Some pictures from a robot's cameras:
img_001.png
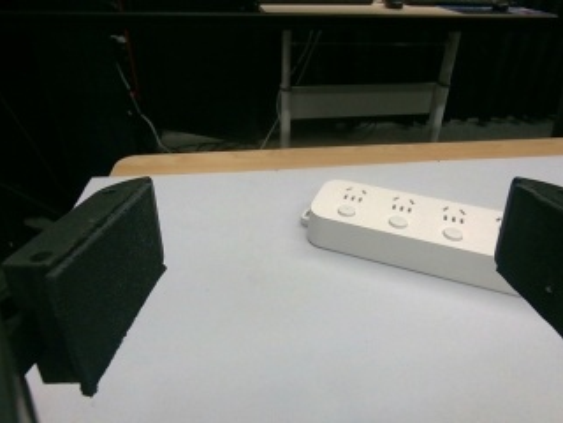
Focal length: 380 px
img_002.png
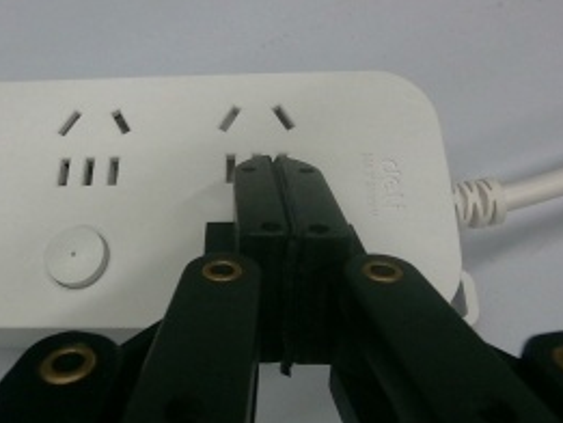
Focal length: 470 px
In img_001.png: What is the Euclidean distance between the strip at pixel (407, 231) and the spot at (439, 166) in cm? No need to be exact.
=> 20 centimeters
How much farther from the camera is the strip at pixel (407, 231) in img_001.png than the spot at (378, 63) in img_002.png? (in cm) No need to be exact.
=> 12 centimeters
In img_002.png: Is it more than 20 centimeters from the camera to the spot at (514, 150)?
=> No
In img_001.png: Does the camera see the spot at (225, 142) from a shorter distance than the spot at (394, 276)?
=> No
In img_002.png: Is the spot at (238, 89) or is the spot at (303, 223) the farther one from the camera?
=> The spot at (238, 89)
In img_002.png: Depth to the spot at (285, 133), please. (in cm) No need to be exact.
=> 12 centimeters
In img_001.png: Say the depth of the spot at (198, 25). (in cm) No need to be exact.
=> 108 centimeters
